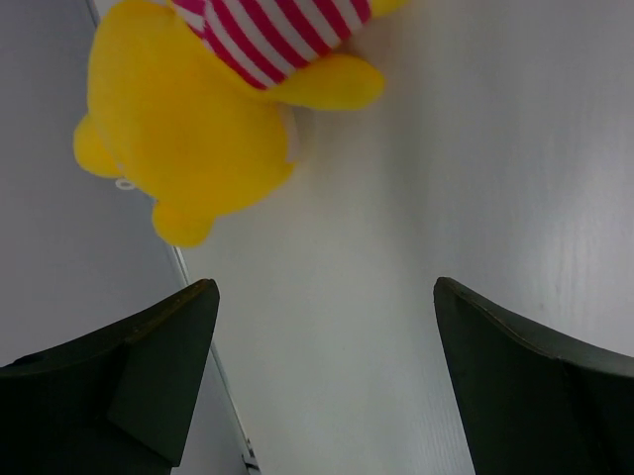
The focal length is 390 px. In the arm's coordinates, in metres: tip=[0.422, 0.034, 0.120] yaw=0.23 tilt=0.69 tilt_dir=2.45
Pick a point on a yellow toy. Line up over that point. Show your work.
Yellow toy: at (189, 130)
Going straight down, the gripper lands at: (397, 221)
Error right in the picture ≈ -0.073 m
Error up in the picture ≈ 0.057 m
Picture right, in the arm's axes = (cos(yaw), sin(yaw)) = (cos(0.23), sin(0.23)) = (0.974, 0.228)
Picture up, in the arm's axes = (-sin(yaw), cos(yaw)) = (-0.228, 0.974)
Move = error right × picture right + error up × picture up = -0.073 × (0.974, 0.228) + 0.057 × (-0.228, 0.974) = (-0.084, 0.039) m
New position = tip + move = (0.422, 0.034) + (-0.084, 0.039) = (0.338, 0.073) m
Length of the move = √((-0.084)² + 0.039²) = 0.093 m
Lined up already (within 0.02 m)? 0.093 ≥ 0.02, so no
